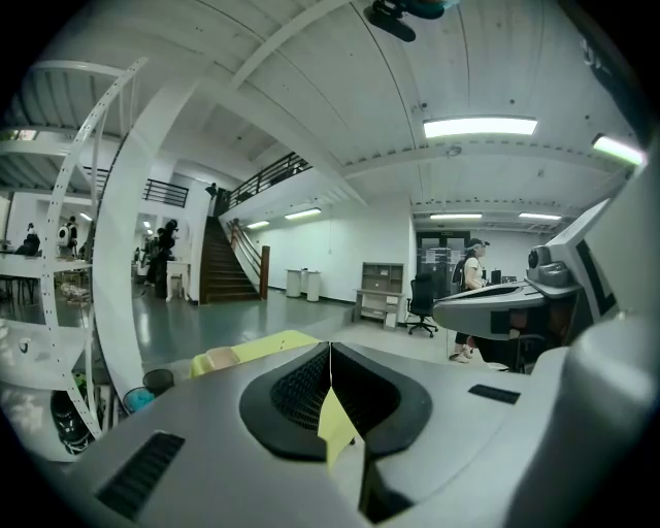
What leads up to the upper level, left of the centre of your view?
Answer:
A staircase
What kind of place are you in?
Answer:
A large indoor workspace with an upper level
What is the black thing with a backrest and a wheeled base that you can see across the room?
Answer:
It's a black office chair.
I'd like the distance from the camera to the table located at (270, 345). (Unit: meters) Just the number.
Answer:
0.77
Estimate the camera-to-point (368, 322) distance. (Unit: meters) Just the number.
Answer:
3.19
